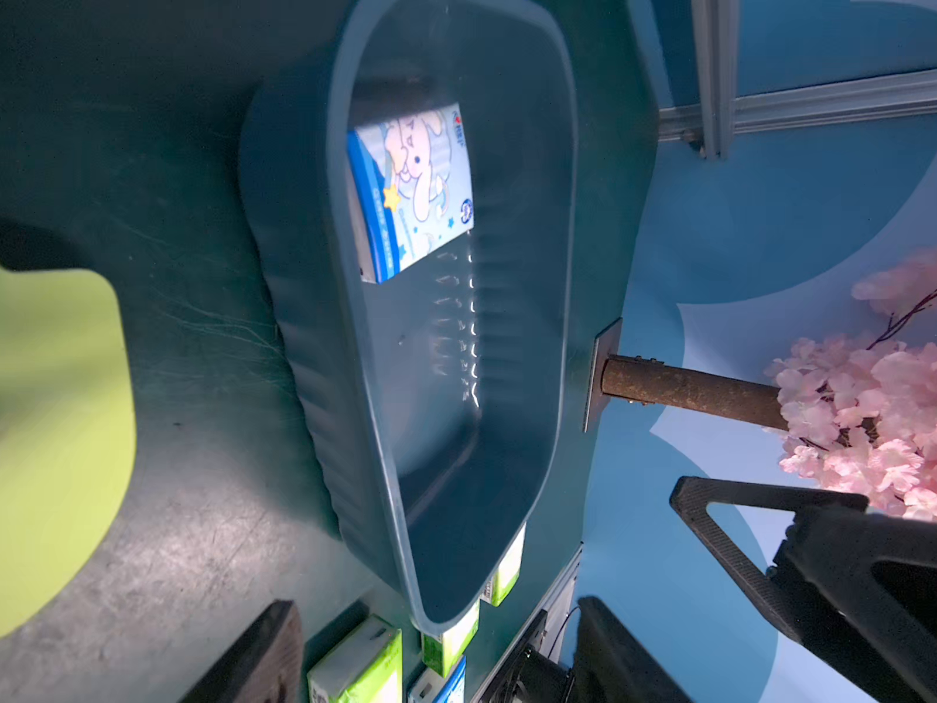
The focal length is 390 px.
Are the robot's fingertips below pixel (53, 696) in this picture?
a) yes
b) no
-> b
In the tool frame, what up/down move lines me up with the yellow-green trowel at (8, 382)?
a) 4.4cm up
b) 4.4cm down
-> a
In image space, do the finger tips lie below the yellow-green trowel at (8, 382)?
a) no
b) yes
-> b
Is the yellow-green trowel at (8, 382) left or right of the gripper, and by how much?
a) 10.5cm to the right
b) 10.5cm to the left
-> b
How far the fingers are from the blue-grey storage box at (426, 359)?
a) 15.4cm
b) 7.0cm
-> a
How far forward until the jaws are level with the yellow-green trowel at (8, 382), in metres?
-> 0.022m
